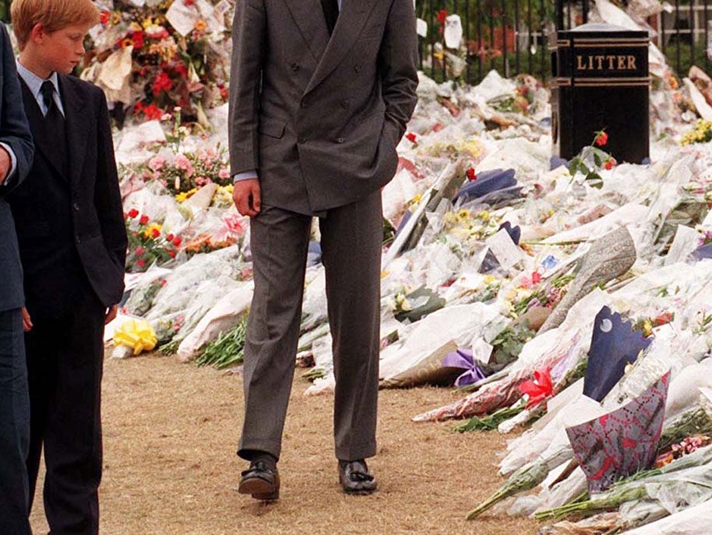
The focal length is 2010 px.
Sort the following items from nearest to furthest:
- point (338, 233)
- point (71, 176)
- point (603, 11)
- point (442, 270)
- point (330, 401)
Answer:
point (71, 176)
point (338, 233)
point (330, 401)
point (442, 270)
point (603, 11)

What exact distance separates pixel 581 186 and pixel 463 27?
788 cm

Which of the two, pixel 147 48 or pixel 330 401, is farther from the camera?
pixel 147 48

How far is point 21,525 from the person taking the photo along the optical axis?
4.81 metres

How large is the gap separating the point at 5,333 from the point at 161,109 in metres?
8.53

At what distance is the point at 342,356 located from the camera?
626 centimetres

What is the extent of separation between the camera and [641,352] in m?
6.43

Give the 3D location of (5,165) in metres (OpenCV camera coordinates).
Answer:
(-0.81, -0.24, 4.63)

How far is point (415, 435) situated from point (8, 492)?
102 inches

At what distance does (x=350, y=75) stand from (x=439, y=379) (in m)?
2.30

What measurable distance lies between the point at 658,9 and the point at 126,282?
7536 millimetres

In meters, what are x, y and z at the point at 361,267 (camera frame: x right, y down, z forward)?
(0.02, 0.00, 6.19)

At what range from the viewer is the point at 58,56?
5.11 m

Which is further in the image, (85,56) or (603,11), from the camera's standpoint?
(603,11)

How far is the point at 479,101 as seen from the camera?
50.5ft

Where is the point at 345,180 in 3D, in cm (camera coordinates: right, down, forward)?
(-3, -26, 610)

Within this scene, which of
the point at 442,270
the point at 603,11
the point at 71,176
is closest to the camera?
the point at 71,176

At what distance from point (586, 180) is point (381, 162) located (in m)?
4.76

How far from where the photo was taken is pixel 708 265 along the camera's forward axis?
25.1 feet

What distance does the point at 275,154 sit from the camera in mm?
6155

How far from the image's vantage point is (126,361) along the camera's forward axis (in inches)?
356

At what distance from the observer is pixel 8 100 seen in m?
4.78

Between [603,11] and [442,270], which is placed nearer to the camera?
[442,270]
